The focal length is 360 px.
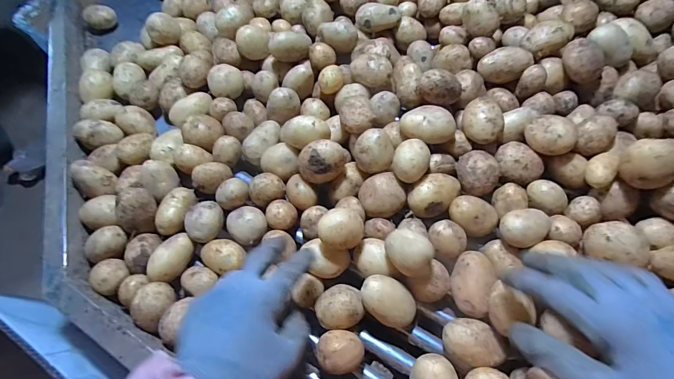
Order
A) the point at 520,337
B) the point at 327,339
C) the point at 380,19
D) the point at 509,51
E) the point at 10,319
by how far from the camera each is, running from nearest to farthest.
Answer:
the point at 520,337 → the point at 327,339 → the point at 10,319 → the point at 509,51 → the point at 380,19

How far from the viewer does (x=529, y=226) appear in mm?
369

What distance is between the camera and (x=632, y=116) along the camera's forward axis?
0.420 m

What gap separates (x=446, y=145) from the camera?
448mm

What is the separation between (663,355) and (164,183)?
0.478 meters

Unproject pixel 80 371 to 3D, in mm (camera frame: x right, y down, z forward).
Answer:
(-264, 188, 369)

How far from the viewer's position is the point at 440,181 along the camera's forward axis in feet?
1.357

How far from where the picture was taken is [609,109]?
0.430 m

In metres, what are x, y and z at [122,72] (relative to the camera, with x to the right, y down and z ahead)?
(-0.323, -0.177, 0.543)

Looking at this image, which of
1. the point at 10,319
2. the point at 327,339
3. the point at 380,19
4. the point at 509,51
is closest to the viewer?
the point at 327,339

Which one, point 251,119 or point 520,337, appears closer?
point 520,337

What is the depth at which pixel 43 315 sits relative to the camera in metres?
0.424

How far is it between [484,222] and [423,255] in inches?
3.91

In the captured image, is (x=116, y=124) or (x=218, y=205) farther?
(x=116, y=124)

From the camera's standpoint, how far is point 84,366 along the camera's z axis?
0.383 m

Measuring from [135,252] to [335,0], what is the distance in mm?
465

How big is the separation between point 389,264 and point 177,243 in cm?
24.0

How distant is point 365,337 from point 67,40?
2.079 feet

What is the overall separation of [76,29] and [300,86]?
1.379ft

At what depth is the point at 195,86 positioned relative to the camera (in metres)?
0.503

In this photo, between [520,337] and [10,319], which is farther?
[10,319]

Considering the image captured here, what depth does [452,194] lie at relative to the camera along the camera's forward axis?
417 millimetres

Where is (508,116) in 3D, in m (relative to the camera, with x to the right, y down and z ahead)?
(0.212, -0.090, 0.449)
